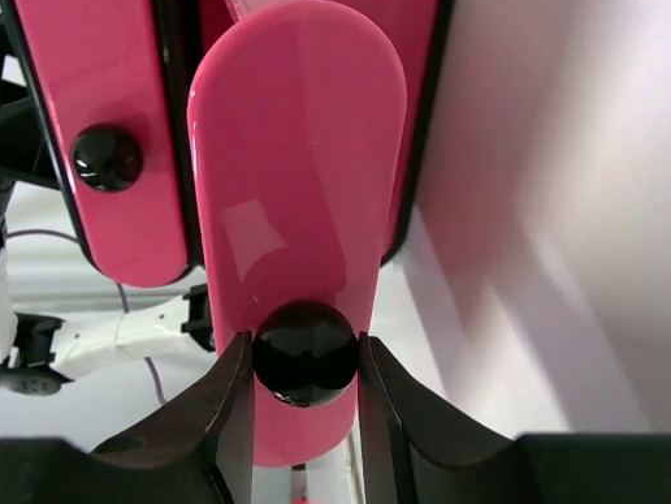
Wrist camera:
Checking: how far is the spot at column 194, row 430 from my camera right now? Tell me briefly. Close to 78 millimetres.
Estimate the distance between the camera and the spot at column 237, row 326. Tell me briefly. Depth: 152 millimetres.
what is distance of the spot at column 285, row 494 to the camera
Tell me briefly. About 1151 millimetres from the camera.
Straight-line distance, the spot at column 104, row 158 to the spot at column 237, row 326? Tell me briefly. Somewhere around 114 millimetres.
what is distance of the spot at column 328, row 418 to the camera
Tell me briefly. Depth: 189 millimetres.
